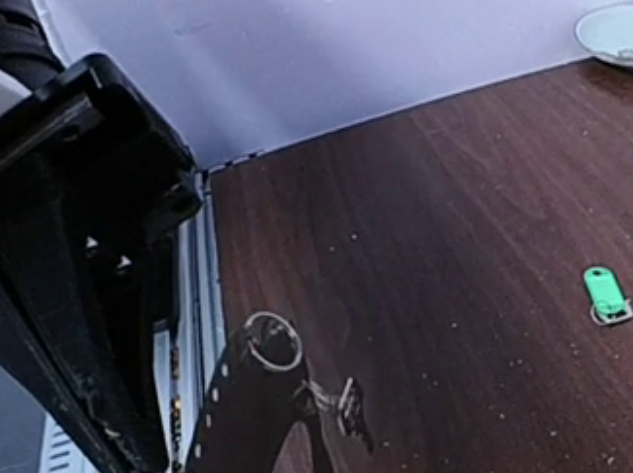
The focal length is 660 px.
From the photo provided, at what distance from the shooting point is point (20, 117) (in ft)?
0.544

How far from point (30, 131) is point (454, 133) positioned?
0.542m

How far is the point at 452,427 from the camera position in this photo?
392 mm

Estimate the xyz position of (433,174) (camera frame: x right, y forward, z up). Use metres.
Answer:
(0.109, 0.612, 0.059)

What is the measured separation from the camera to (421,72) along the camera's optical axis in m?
0.786

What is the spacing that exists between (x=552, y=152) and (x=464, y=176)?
0.288ft

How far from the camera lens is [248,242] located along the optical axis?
60.3 cm

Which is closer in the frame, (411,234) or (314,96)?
(411,234)

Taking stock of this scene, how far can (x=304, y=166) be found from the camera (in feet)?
2.237

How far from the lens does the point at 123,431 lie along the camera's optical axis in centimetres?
15.9

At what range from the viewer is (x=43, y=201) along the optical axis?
0.158 m

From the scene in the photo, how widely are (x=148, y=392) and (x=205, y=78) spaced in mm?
613

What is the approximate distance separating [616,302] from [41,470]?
17.09 inches

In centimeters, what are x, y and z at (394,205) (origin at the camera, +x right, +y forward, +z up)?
(6.9, 58.9, 2.8)

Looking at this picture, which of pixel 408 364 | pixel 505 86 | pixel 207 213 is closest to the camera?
pixel 408 364

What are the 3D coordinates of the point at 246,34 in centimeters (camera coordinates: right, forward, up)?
(-7.9, 72.3, 22.9)

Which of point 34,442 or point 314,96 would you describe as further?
point 314,96

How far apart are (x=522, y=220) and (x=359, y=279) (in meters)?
0.143

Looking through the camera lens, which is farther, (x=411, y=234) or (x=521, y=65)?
(x=521, y=65)

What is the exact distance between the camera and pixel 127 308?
0.647 feet

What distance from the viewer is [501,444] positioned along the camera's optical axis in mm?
373

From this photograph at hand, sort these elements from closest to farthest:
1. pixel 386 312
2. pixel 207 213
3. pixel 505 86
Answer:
pixel 386 312, pixel 207 213, pixel 505 86

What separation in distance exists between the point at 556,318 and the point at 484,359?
6.1 centimetres
